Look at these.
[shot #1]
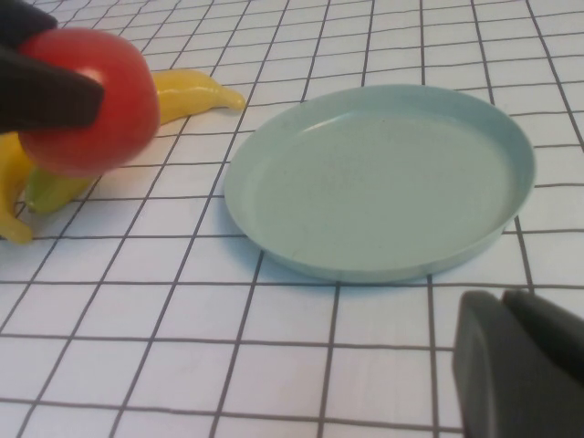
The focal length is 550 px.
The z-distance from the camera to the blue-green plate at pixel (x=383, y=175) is 369 millimetres.
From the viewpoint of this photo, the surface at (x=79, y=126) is 273 millimetres away.
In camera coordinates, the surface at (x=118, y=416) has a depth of 271 millimetres.
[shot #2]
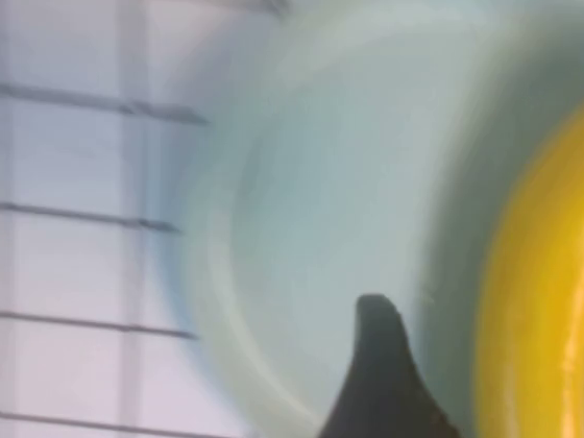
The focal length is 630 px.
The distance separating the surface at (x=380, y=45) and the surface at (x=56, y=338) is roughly 166 millimetres.
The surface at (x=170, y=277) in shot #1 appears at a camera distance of 338 millimetres.
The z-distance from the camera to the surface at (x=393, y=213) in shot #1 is 338 millimetres.
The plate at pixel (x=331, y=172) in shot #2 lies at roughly 237 millimetres from the camera.
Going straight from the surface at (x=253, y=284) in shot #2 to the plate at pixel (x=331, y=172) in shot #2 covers 52 millimetres.
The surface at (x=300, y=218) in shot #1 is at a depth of 351 millimetres.
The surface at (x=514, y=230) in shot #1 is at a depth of 314 millimetres.
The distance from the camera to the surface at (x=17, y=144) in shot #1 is 402 millimetres.
